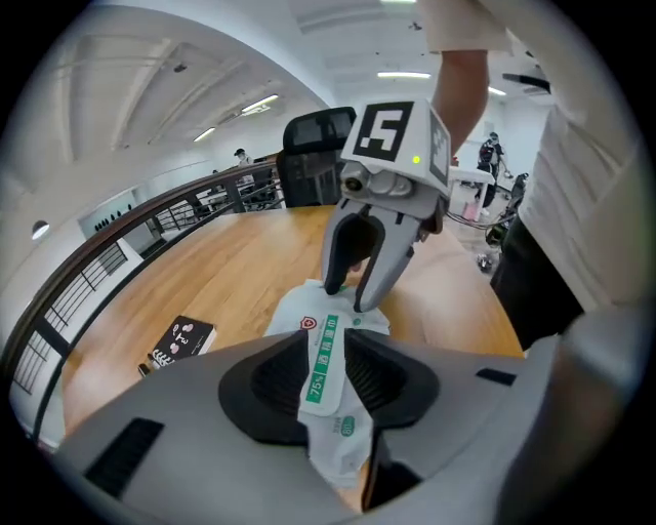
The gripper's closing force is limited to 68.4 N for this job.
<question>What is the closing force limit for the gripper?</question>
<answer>68.4 N</answer>
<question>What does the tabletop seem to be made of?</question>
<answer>The tabletop seems to be made of wood.</answer>
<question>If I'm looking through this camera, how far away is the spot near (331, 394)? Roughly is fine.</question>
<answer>0.10 m</answer>
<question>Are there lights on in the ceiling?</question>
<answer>Yes, several ceiling lights are on.</answer>
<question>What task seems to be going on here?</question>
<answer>Handling a white and green packet with grippers</answer>
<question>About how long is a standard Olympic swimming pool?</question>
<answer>50 metres</answer>
